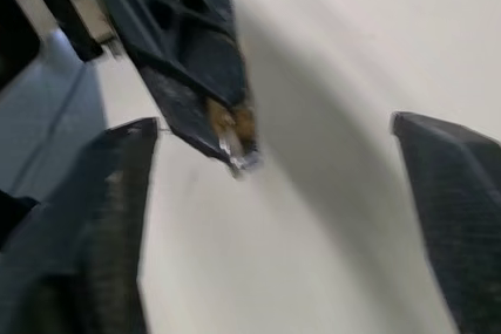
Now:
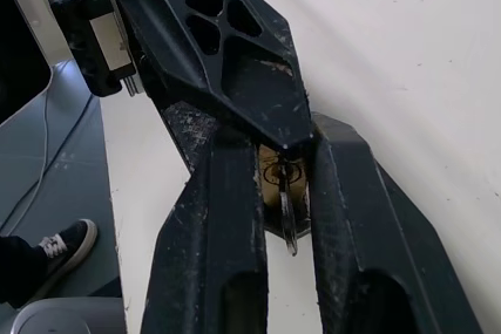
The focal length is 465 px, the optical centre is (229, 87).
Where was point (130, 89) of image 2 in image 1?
[113, 52]
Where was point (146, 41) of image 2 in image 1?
[121, 19]
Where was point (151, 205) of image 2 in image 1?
hidden
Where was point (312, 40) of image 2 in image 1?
out of view
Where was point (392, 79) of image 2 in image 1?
[357, 28]
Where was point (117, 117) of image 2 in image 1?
[111, 78]
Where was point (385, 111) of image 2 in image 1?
[350, 59]
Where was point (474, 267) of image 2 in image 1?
hidden
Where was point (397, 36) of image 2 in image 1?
out of view
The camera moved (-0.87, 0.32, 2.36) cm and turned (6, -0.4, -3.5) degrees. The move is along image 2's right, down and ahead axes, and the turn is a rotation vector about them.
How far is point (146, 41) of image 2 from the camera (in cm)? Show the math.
In image 1: (121, 19)
Lens distortion: small
Corrected for the turn = (121, 19) rotated by (-6, 0.4, 3.5) degrees = (128, 62)
Parallax in y = 62 - 41 = 21 px
Pixels from centre = 62 - 87 = -25 px
Depth = (focal length * move down - pixels from centre * move ahead) / parallax = (465 * 0.32 - (-25) * 2.36) / 21 = (148.8 - (-59)) / 21 = 207.8 / 21 = 9.9 cm
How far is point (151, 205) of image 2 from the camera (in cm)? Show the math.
In image 1: hidden, so can't triangulate
Estimated depth ≈ 24.9 cm
